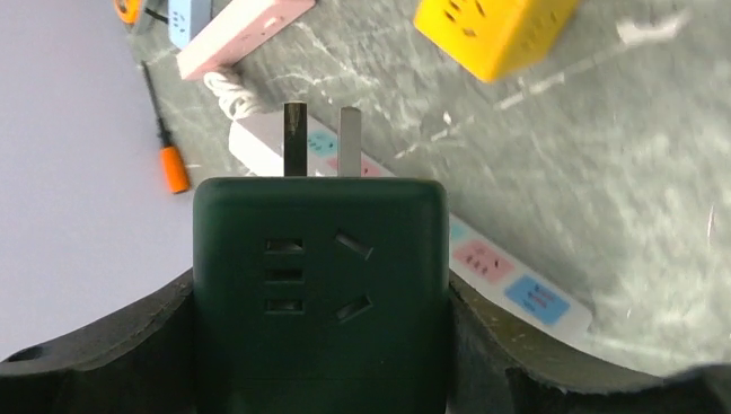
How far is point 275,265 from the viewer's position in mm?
104

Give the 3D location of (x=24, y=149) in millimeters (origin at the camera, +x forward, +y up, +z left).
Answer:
(568, 69, 411)

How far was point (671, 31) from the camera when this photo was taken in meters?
0.242

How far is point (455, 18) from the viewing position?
0.253 meters

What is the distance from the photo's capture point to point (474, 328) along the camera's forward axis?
0.096m

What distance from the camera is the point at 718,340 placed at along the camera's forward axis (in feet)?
0.886

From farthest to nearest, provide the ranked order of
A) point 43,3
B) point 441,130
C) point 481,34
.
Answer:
point 43,3 > point 441,130 > point 481,34

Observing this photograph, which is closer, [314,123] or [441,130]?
[441,130]

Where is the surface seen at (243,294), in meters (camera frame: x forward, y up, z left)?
(0.104, -0.019, 0.026)

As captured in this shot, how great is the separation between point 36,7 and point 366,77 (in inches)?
20.07

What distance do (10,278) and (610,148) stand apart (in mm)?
603

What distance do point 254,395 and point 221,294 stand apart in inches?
0.91

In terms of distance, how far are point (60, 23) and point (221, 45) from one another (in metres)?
0.355

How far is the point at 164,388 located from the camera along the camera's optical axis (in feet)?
0.303

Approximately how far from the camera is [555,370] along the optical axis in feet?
0.230

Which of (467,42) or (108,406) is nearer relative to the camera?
(108,406)

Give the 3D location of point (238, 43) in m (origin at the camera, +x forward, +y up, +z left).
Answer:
(0.440, 0.149, 0.116)

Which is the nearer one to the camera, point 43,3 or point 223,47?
point 223,47

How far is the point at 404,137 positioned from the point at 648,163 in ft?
0.561

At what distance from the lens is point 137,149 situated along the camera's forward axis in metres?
0.656

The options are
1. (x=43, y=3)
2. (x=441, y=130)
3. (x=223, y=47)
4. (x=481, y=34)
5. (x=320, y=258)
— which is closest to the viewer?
(x=320, y=258)

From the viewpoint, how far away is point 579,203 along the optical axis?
30.1 centimetres
